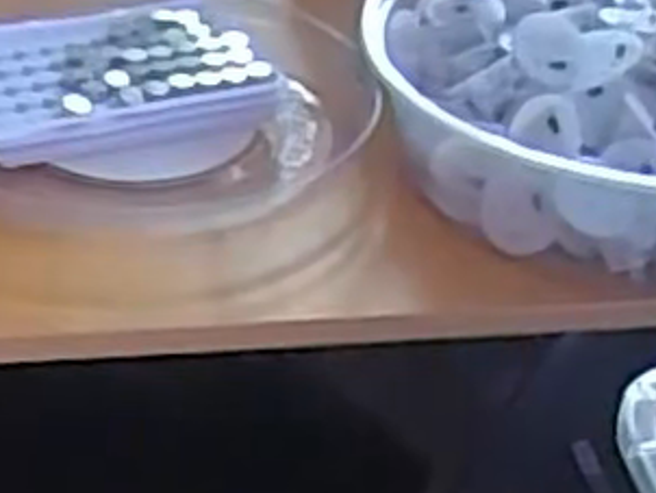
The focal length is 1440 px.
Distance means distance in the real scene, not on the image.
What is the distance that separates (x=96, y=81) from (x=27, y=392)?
6.27 inches

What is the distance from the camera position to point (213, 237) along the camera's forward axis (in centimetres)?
54.9

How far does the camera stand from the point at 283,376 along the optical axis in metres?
0.716

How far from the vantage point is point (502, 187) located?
22.42 inches

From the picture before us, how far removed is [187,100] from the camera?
2.025ft

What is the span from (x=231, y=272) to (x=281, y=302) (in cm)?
2.6

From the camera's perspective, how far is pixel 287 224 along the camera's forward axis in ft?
1.851

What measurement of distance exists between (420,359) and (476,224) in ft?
0.547

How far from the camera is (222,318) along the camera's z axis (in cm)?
52.6

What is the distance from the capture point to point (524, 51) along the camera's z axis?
1.981 ft

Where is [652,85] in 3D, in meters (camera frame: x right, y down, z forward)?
(0.142, -0.070, 0.631)

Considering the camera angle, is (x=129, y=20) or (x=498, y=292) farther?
(x=129, y=20)

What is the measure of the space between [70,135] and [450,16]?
0.173 meters

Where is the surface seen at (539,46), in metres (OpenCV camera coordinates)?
(0.089, -0.084, 0.603)

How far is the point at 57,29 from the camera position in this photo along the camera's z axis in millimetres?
653

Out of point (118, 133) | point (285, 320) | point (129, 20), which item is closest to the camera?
point (285, 320)

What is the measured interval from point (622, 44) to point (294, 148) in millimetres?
148

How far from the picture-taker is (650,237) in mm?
553

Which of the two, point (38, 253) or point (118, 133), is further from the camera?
point (118, 133)

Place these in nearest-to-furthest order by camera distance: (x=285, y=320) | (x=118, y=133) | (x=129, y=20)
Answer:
(x=285, y=320)
(x=118, y=133)
(x=129, y=20)

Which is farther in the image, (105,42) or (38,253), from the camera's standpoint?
(105,42)

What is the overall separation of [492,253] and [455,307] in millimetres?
37

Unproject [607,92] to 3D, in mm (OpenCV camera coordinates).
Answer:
(115, -63, 591)
